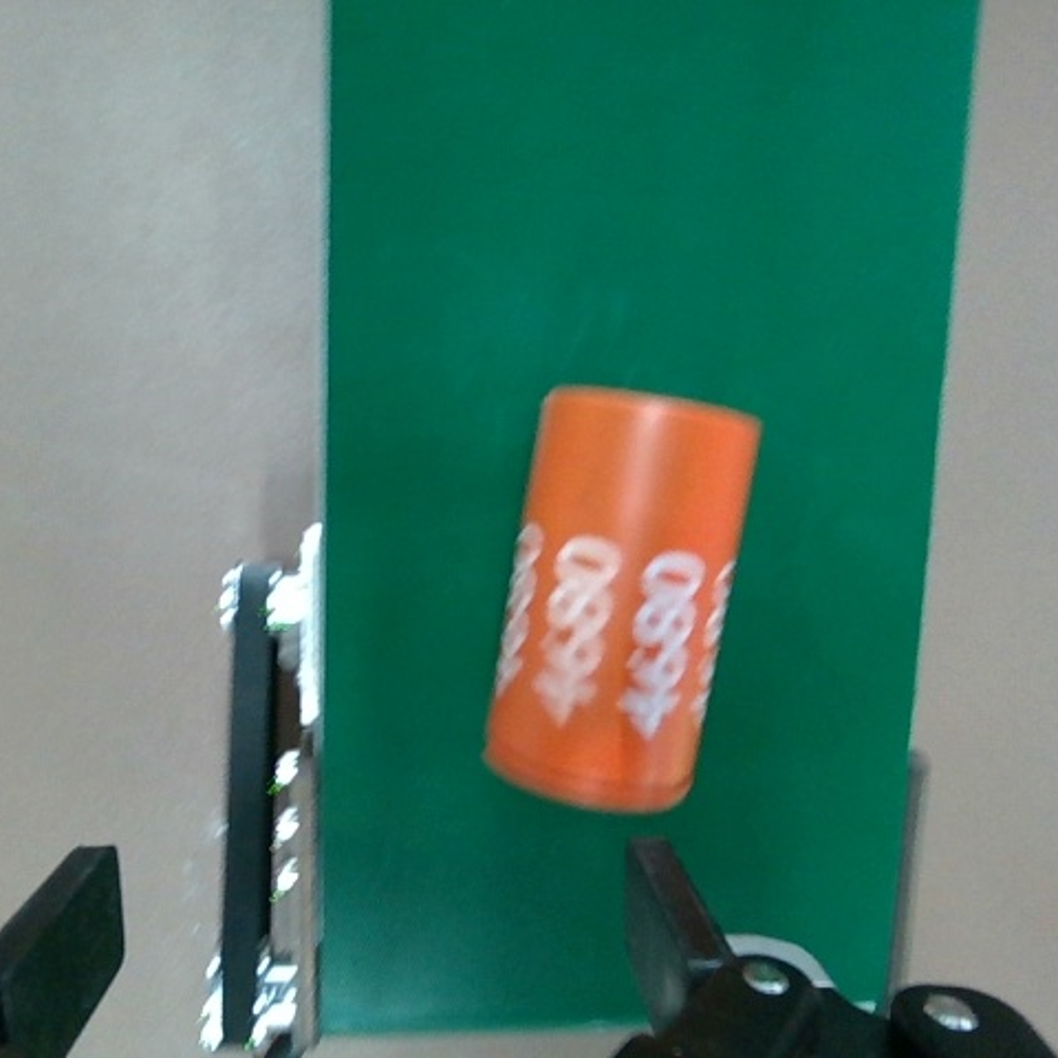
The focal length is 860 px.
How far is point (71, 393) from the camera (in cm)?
25.8
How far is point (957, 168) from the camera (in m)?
0.194
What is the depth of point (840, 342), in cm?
19.8
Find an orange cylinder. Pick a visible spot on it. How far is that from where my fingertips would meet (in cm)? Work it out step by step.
Where the fingertips would meet: at (378, 861), depth ≈ 16.4 cm
Orange cylinder: at (638, 483), depth ≈ 17.7 cm
Ahead = object depth - fingertip depth = 17.7 - 16.4 = 1.3 cm
Right of the fingertips ≈ 5.3 cm
Down from the fingertips ≈ -7.4 cm
Distance = √(ahead² + right² + down²) = √(1.3² + 5.3² + (-7.4)²) = 9.2 cm
